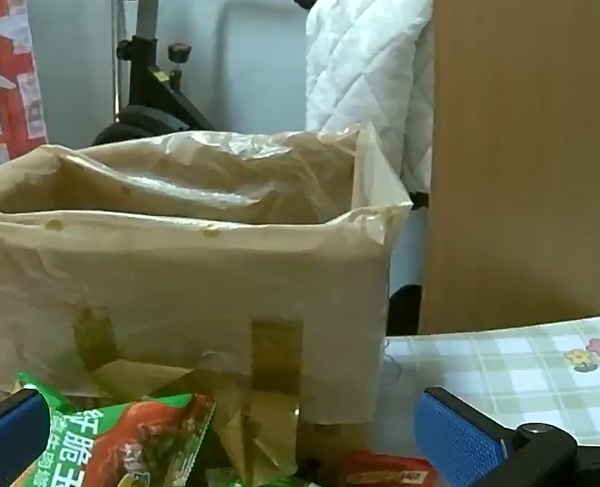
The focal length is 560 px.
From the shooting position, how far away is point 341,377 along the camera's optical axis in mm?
333

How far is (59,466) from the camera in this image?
271 millimetres

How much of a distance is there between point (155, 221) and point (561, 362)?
1.457 ft

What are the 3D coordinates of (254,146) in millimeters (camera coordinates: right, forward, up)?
(-39, 485, 84)

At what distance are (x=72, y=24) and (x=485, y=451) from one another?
5.901 ft

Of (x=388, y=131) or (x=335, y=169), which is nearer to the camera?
(x=335, y=169)

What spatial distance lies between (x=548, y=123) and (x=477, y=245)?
0.626 ft

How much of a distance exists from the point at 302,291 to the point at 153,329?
0.310ft

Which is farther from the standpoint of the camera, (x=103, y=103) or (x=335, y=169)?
(x=103, y=103)

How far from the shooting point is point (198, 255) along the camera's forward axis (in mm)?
303

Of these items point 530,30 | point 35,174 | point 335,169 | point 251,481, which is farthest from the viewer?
point 530,30

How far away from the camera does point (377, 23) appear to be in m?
0.808

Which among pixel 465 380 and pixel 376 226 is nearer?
pixel 376 226

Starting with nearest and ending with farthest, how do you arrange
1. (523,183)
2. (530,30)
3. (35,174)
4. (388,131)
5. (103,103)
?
(35,174), (530,30), (523,183), (388,131), (103,103)

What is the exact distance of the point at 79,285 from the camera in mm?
319

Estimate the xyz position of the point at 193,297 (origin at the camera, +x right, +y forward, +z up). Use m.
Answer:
(-0.060, 0.316, -0.031)

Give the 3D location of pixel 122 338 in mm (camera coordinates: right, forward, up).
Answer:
(-109, 334, -59)

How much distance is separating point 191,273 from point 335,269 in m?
0.079

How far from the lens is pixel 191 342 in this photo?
330 mm

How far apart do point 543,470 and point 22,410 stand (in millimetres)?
94

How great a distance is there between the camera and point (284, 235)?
0.297 m

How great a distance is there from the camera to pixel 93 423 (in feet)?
0.943

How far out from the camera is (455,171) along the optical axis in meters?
0.700
